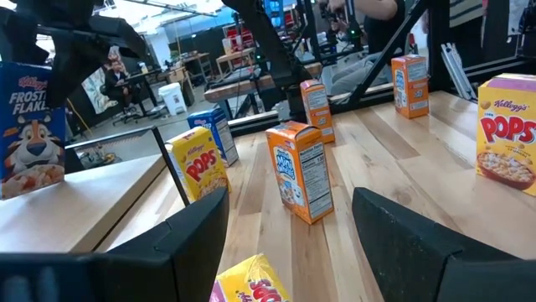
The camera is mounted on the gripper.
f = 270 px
**Work out where to send the fingers, relative to themselves, to reach the yellow cereal box at x=507, y=93.**
Right: 9.8 inches / up: 0.6 inches / forward: 8.0 inches.

**Is the blue cereal box at x=32, y=122 at a distance of less than 8.4 inches from the tips of the gripper fingers? (yes/no)**
No.

**What's the fingertip-to-target distance if the target is the orange box at x=295, y=137?**
8.3 inches.

